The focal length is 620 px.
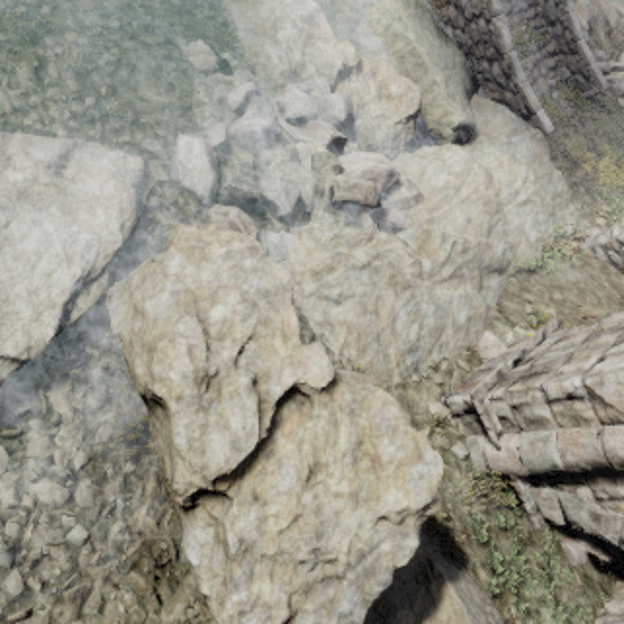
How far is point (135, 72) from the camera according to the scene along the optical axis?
8.59 m

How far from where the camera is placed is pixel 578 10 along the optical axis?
16.8 m

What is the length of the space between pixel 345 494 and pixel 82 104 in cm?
590

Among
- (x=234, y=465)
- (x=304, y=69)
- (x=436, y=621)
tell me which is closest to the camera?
(x=234, y=465)

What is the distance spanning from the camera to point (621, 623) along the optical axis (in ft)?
25.9

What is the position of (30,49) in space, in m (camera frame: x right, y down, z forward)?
(-3.82, -3.55, 7.71)

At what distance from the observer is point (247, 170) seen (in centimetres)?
891

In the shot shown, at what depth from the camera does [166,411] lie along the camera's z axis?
18.4 ft

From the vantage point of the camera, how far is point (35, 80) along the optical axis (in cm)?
759

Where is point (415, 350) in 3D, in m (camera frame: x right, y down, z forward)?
(1.40, 0.47, 8.99)

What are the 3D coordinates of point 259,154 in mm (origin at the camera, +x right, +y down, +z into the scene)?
(-809, -2407, 9108)

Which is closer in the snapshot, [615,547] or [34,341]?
[34,341]

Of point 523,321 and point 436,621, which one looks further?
point 523,321

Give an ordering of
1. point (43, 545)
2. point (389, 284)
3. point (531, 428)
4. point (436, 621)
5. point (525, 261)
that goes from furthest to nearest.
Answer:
point (525, 261) → point (389, 284) → point (531, 428) → point (436, 621) → point (43, 545)

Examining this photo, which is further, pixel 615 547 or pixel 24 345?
pixel 615 547

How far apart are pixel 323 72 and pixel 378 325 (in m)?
4.61

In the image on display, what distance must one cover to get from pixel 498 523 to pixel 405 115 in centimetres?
660

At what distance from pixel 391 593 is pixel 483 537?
66.1 inches

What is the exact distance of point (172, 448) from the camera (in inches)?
214

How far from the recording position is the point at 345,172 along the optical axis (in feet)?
31.7

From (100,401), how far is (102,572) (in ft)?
5.12

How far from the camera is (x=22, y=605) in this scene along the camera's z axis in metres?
5.48

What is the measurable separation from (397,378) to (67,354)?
14.2 feet
